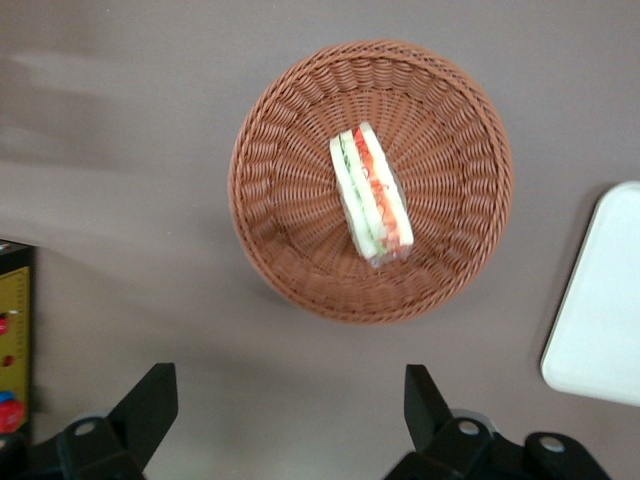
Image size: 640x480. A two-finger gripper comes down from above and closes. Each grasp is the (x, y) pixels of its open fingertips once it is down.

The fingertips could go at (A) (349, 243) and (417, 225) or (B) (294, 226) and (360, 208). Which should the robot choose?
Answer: A

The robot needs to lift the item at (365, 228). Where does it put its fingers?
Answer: [[334, 217], [420, 203]]

